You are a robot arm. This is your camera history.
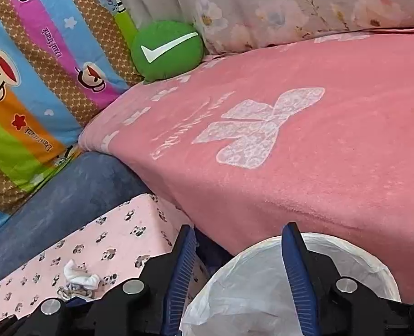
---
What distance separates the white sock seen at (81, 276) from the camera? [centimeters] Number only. 40.9
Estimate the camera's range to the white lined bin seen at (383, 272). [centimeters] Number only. 23.8
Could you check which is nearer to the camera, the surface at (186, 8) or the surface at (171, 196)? surface at (171, 196)
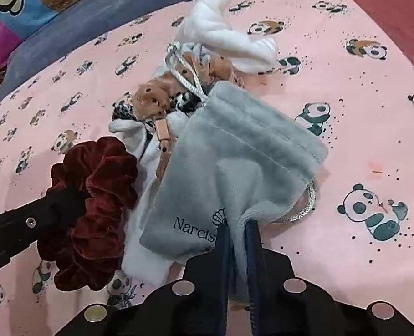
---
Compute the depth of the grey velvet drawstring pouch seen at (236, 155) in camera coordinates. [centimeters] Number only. 13.1
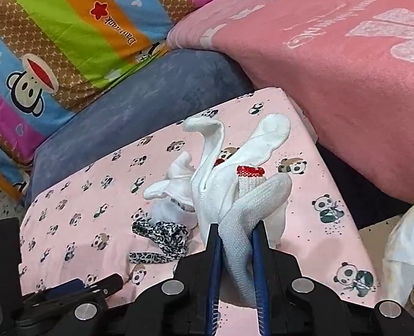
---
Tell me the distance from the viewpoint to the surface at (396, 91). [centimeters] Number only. 29.8
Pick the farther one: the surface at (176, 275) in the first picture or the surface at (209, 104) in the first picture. surface at (209, 104) in the first picture
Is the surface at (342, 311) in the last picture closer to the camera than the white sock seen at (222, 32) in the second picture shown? Yep.
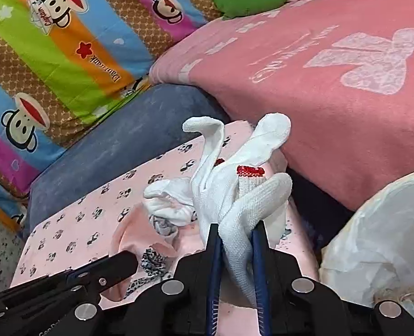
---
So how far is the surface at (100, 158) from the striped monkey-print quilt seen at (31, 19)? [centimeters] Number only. 59.5
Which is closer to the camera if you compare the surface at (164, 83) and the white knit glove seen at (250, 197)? white knit glove seen at (250, 197)
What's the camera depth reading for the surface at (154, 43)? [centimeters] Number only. 107.4
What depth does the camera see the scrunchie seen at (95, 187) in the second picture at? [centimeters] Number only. 14.0
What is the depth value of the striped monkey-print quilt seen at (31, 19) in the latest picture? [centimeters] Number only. 76.5
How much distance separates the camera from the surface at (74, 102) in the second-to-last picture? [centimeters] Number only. 94.9
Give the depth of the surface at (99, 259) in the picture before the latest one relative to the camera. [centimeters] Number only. 35.9
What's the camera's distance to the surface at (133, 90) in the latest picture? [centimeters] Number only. 112.1
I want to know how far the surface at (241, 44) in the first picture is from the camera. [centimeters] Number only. 112.0
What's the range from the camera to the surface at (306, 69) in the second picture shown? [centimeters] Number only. 19.4
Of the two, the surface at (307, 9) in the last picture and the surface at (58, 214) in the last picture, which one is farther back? surface at (307, 9) in the last picture
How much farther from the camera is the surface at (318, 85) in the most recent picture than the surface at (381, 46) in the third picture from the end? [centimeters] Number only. 23.4
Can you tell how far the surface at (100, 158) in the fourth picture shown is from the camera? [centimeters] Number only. 80.0
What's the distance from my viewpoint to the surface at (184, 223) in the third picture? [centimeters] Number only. 29.6
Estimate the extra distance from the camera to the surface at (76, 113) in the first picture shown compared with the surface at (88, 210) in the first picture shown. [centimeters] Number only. 28.9
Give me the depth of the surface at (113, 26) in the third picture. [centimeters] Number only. 88.7
